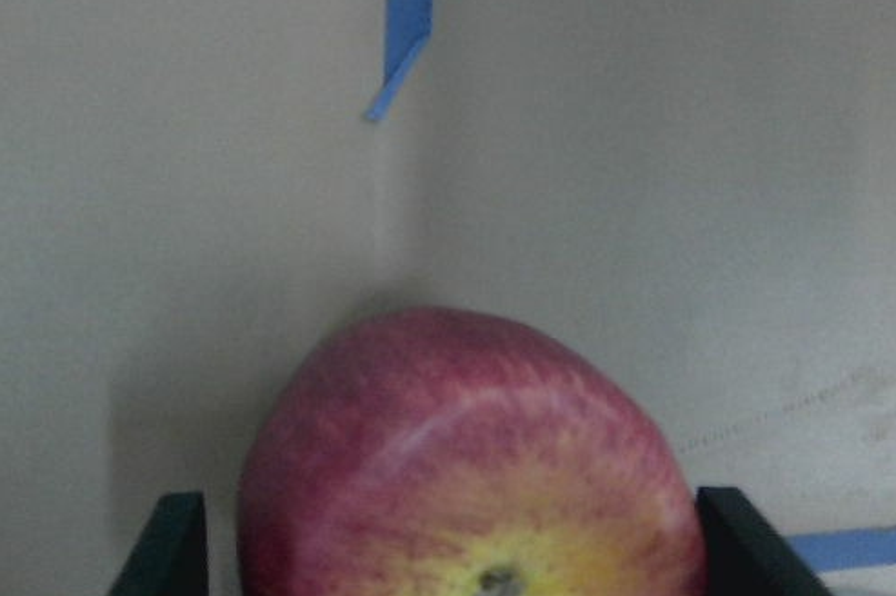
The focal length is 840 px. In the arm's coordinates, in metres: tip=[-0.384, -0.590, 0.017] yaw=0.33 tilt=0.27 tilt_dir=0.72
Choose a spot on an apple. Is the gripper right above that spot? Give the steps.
Apple: at (453, 484)
Spot straight below the gripper: (444, 512)
Error right in the image ≈ -0.011 m
Error up in the image ≈ 0.018 m
Image right, in the arm's axes = (cos(yaw), sin(yaw)) = (cos(0.33), sin(0.33)) = (0.946, 0.324)
Image up, in the arm's axes = (-sin(yaw), cos(yaw)) = (-0.324, 0.946)
Move = error right × image right + error up × image up = -0.011 × (0.946, 0.324) + 0.018 × (-0.324, 0.946) = (-0.016, 0.013) m
Target = tip + move = (-0.384, -0.590) + (-0.016, 0.013) = (-0.400, -0.577) m
Distance to move = √((-0.016)² + 0.013²) = 0.021 m
Lined up (within 0.02 m)? 0.021 ≥ 0.02, so no
